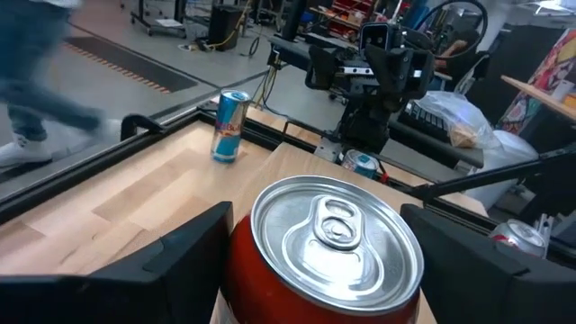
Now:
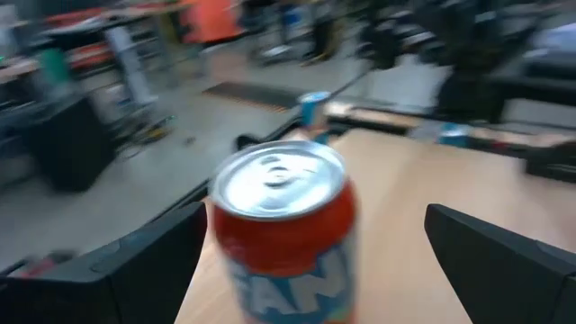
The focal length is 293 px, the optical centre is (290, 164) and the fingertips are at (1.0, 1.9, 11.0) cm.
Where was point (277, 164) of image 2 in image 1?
[343, 215]
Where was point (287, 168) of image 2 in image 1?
[351, 227]
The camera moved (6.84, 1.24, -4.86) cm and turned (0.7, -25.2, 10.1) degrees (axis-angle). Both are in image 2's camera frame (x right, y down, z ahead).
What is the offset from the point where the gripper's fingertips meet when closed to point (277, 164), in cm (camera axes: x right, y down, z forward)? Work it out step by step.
In image 1: (343, 215)
Lens distortion: small
Corrected for the turn = (343, 215) rotated by (-0.7, 25.2, -10.1) degrees = (510, 205)
Parallax in x = 510 - 277 = 233 px
Pixels from centre = 510 - 290 = 220 px
Depth = (focal length · move right - pixels from centre · move ahead) / parallax = (293 · 6.84 - 220 · (-4.86)) / 233 = (2004.12 - (-1069.2)) / 233 = 3073.32 / 233 = 13.2 cm
Right of the camera = (x - centre x) · depth / focal length = (277 - 290) · 13.2 / 293 = -0.6 cm
Down from the camera = (y - centre y) · depth / focal length = (164 - 164) · 13.2 / 293 = 0.0 cm
From the fingertips = (right, down, depth) - fingertips = (-0.6, 0.0, 13.2) - (1.0, 1.9, 11.0) = (-1.6, -1.9, 2.2) cm
Between the fingers? no
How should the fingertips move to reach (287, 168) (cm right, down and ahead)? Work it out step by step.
In image 1: (351, 227)
Lens distortion: small
Corrected for the turn = (351, 227) rotated by (-0.7, 25.2, -10.1) degrees = (525, 218)
Parallax in x = 525 - 287 = 238 px
Pixels from centre = 525 - 290 = 235 px
Depth = (focal length · move right - pixels from centre · move ahead) / parallax = (293 · 6.84 - 235 · (-4.86)) / 238 = (2004.12 - (-1142.1)) / 238 = 3146.22 / 238 = 13.2 cm
Right of the camera = (x - centre x) · depth / focal length = (287 - 290) · 13.2 / 293 = -0.1 cm
Down from the camera = (y - centre y) · depth / focal length = (168 - 164) · 13.2 / 293 = 0.2 cm
From the fingertips = (right, down, depth) - fingertips = (-0.1, 0.2, 13.2) - (1.0, 1.9, 11.0) = (-1.1, -1.7, 2.2) cm
Between the fingers? no
